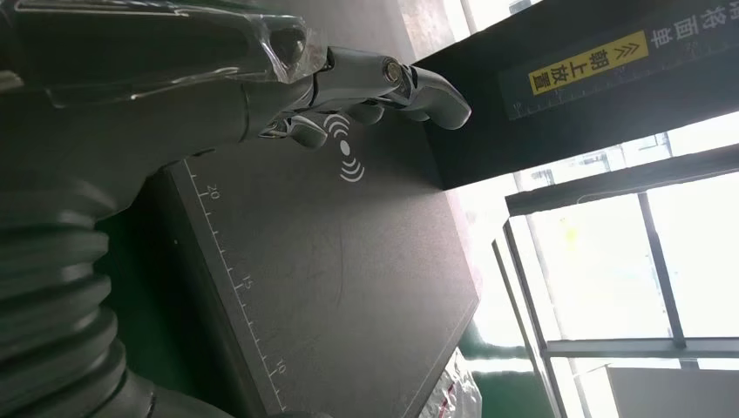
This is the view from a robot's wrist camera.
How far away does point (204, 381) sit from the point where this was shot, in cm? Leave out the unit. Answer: 17.4
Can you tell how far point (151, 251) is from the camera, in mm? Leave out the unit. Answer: 166
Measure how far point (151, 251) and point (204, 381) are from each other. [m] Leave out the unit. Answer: 0.065
